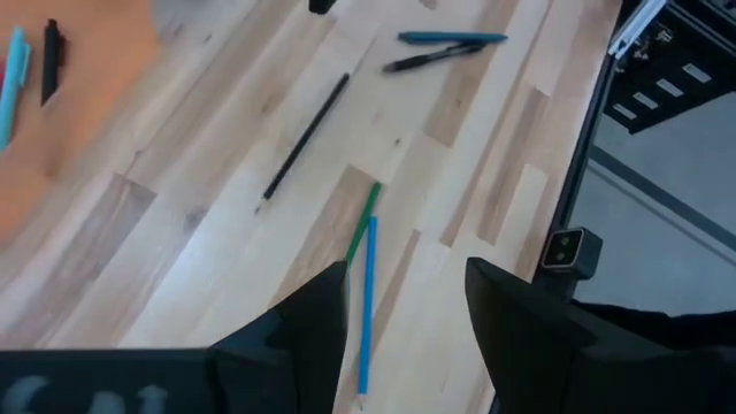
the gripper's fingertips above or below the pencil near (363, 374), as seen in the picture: Above
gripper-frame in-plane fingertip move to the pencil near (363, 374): 18 mm left and 195 mm down
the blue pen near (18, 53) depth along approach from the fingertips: 241 mm
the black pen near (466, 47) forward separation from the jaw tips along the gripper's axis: 389 mm
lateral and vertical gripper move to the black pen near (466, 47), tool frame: 102 mm right and 88 mm up
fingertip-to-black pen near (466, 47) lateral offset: 102 mm right
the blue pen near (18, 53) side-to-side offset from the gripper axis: 309 mm left
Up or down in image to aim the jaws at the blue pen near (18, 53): Up
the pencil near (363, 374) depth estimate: 332 mm
